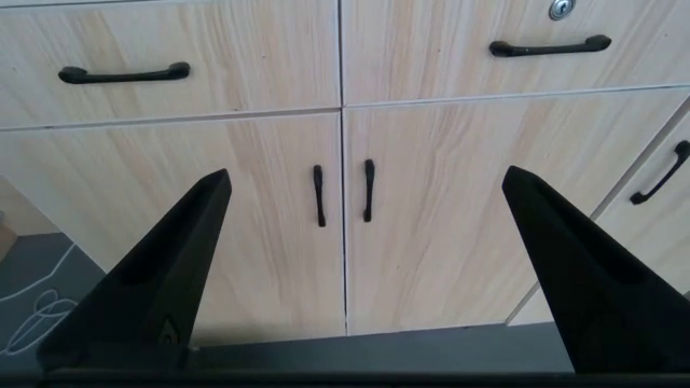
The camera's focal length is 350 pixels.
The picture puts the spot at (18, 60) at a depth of 343 mm.
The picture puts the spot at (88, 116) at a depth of 399 mm.
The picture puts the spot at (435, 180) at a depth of 541 mm.
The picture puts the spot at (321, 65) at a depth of 373 mm.
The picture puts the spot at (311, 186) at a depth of 525 mm.
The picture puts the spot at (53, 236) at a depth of 1171 mm.
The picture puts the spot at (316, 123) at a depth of 433 mm.
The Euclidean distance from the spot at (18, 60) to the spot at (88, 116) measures 75 mm.
